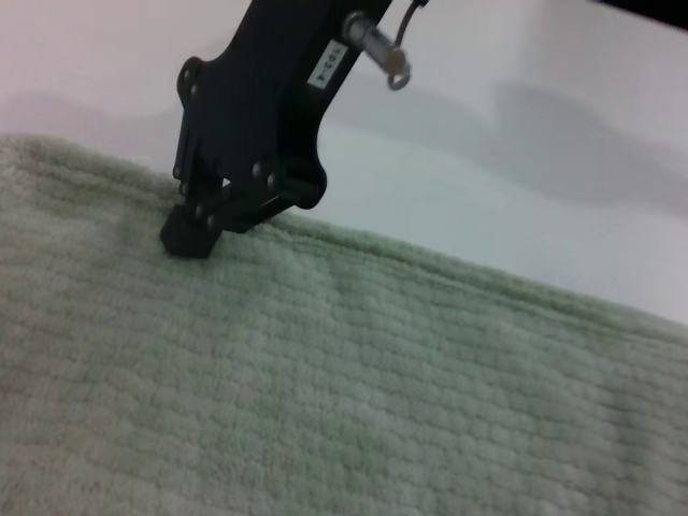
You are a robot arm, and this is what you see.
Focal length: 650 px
How far into the scene is the point at (457, 231), counting from the camera? -> It's roughly 35.4cm from the lens.
How far into the scene is the point at (390, 486), counting from the camera? -> It's roughly 24.0cm from the lens.
How far into the scene is the point at (286, 113), counting from the camera? -> It's roughly 24.6cm from the lens.
